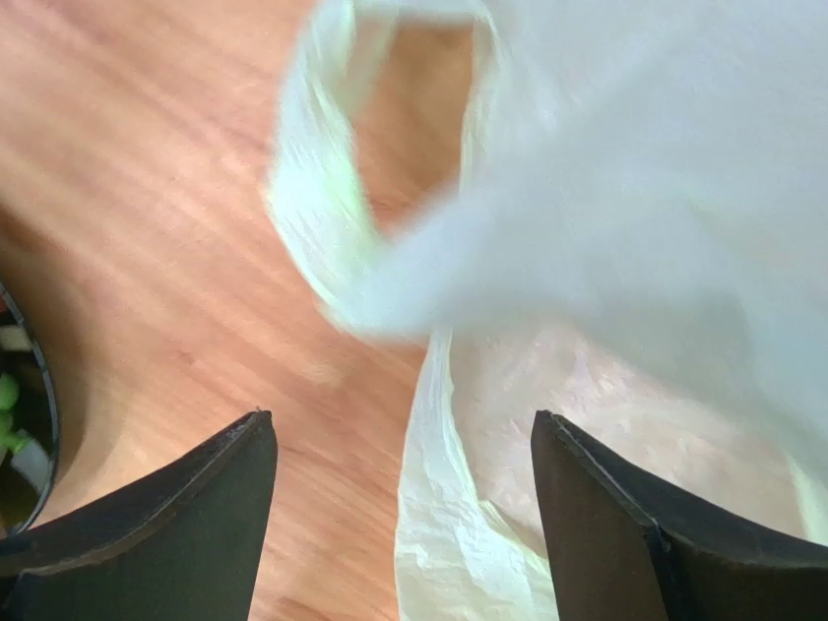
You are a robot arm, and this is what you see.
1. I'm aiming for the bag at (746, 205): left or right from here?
right
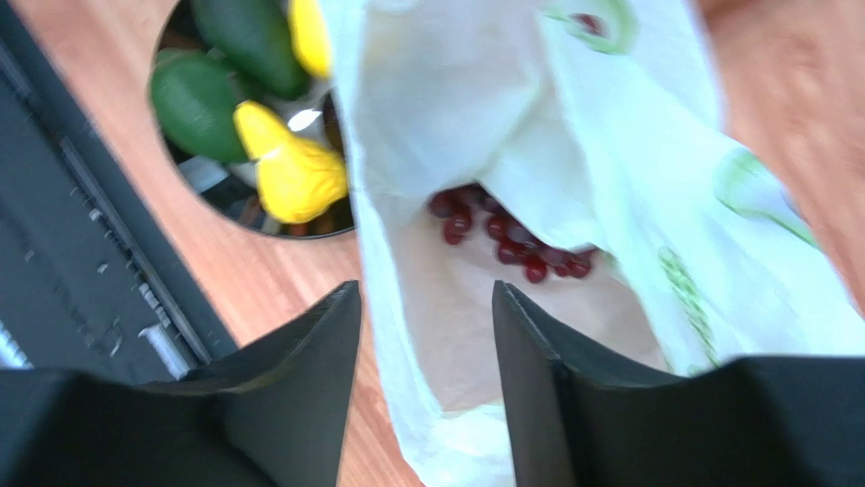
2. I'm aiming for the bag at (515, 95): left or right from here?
right
